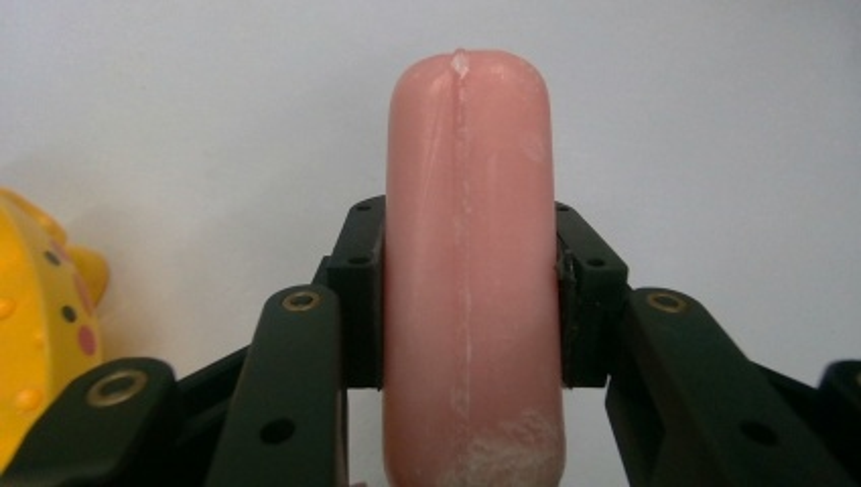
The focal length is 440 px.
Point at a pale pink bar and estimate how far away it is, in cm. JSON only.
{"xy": [474, 370], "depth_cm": 7.6}
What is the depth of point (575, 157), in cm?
21.2
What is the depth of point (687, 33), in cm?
23.6
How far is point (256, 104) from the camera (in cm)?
21.9
